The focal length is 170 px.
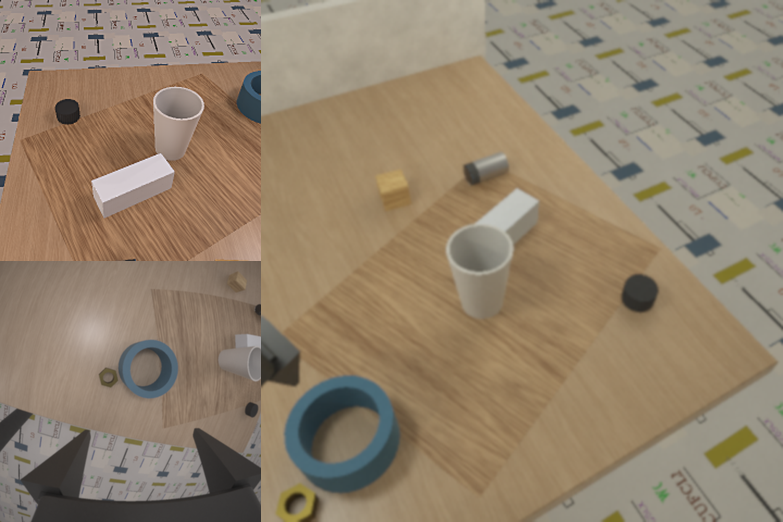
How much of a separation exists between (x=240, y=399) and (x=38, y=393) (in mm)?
513

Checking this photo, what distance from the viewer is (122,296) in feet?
0.944

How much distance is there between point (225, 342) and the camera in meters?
0.360

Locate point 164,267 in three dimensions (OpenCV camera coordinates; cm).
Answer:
(7.6, -26.8, 28.9)

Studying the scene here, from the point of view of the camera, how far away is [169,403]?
35.8 centimetres

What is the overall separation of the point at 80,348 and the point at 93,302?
0.092 metres

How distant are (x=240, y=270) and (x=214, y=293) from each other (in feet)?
0.556

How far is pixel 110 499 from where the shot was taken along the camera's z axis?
1290 millimetres

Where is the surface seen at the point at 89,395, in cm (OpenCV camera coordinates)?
(-7.9, 0.7, 31.6)

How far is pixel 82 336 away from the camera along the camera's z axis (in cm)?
28.9

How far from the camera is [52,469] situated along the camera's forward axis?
7.7 centimetres

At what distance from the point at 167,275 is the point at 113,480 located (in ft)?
4.552

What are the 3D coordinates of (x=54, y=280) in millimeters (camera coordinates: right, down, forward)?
(-145, -215, 250)

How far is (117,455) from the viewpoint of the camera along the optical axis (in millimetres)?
1195

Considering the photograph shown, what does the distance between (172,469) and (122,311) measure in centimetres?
141.4

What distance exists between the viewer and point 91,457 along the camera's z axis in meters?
1.152

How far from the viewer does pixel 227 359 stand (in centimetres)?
32.9

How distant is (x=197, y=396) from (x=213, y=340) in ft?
0.465

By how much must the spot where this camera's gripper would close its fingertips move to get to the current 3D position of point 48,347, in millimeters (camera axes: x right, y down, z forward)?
(-163, -117, 148)
